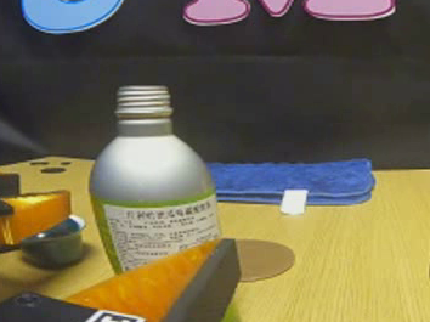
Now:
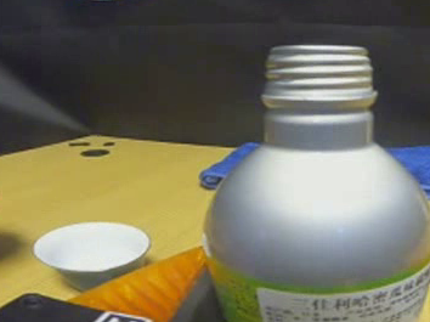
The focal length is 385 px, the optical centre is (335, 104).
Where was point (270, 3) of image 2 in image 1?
[198, 37]
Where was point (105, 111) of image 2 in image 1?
[60, 134]
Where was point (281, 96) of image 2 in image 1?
[125, 116]
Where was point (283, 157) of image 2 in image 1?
[128, 148]
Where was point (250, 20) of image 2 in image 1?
[181, 52]
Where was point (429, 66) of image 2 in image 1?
[338, 89]
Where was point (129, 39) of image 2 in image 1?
[79, 69]
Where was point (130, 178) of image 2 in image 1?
[81, 190]
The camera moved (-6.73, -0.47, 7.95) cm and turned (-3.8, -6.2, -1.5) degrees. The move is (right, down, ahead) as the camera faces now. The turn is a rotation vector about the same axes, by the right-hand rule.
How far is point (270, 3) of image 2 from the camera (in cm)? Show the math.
Match in image 1: (198, 37)
Lens distortion: too large to triangulate
Depth ≈ 58.1 cm
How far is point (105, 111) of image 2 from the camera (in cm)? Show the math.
Match in image 1: (60, 134)
Lens distortion: too large to triangulate
Depth ≈ 63.1 cm
